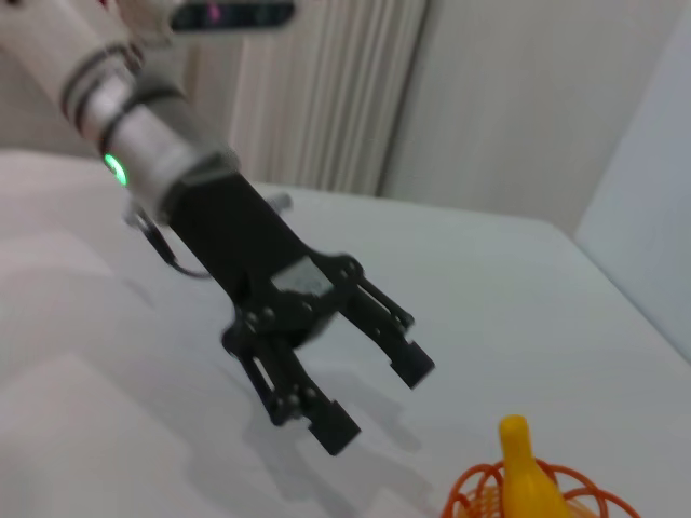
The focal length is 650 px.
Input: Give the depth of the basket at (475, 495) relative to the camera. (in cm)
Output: ~34.2 centimeters
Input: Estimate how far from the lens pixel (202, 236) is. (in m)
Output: ~0.326 meters
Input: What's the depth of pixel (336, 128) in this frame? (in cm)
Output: ~170.2 centimeters
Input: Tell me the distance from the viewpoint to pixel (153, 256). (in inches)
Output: ~20.3 inches
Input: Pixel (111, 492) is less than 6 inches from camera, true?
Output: no
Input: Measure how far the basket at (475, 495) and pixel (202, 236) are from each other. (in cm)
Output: ~19.4 centimeters
